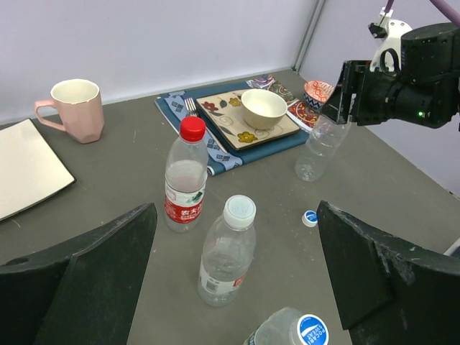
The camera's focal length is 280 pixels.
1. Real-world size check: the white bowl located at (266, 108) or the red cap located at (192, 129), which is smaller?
The red cap.
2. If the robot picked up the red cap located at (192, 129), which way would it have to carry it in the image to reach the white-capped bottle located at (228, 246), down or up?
Down.
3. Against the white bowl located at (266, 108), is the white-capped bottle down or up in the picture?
Down.
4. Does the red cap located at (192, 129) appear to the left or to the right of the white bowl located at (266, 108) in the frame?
Left.
